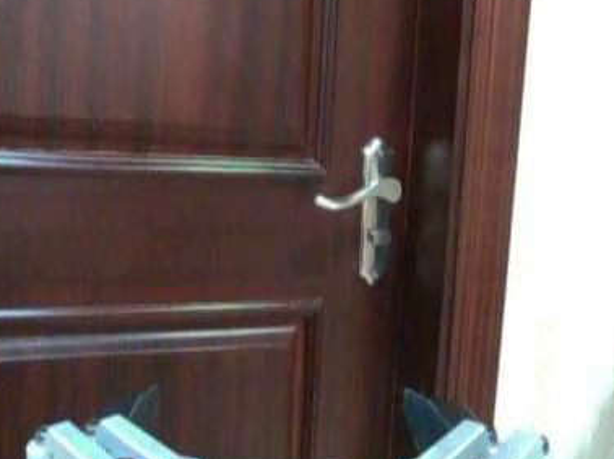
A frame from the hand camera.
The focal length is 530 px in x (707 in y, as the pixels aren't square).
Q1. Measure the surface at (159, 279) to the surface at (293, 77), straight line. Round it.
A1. 24 cm.

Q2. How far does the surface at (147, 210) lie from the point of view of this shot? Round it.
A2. 60 cm.

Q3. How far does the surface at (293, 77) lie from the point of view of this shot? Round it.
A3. 65 cm.

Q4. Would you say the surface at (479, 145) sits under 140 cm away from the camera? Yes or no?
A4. Yes.

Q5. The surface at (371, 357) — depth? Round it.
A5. 72 cm.

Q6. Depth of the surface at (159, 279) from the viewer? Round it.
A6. 61 cm.

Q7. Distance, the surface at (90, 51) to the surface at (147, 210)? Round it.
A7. 15 cm.

